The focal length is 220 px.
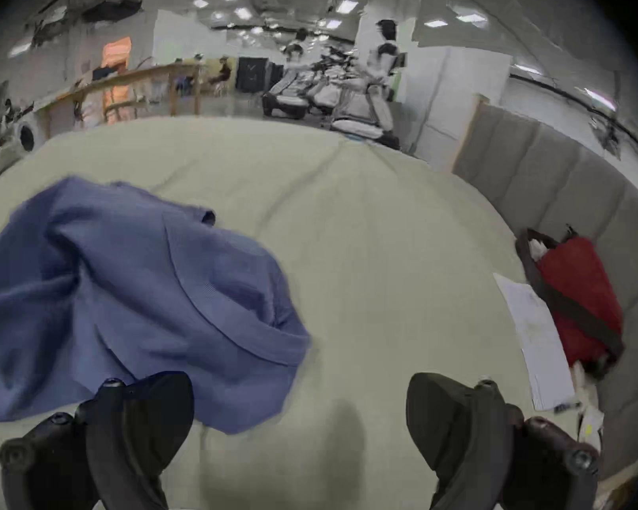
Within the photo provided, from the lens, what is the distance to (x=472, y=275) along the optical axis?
259mm

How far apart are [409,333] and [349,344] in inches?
2.24

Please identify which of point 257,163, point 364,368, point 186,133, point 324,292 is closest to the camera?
point 364,368

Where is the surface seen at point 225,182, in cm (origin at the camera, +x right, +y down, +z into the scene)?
(-12.7, -10.3, 28.4)

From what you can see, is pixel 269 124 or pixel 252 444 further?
pixel 269 124

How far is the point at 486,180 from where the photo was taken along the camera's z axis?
1.924ft

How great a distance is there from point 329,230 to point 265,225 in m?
0.07

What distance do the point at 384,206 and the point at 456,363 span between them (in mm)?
242

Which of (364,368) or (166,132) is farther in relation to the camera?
(166,132)

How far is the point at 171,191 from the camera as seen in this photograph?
9.52 inches

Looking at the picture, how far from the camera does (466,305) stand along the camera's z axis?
0.697ft

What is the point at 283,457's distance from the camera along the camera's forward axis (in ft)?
0.28

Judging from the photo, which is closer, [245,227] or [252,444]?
[252,444]

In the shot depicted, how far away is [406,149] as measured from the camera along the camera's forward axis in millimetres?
2855

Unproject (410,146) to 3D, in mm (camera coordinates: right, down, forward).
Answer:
(1284, -1519, 2765)

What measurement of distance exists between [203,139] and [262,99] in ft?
10.38

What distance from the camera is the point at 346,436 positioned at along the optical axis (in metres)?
0.10

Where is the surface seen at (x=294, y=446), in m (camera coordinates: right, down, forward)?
(-0.011, 0.104, 0.092)

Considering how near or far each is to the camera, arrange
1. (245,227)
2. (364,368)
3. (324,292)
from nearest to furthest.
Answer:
(364,368) < (324,292) < (245,227)

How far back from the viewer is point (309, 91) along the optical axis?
367.1cm

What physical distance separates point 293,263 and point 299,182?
175 mm

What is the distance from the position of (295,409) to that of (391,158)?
0.67 meters

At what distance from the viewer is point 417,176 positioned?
52.8 cm
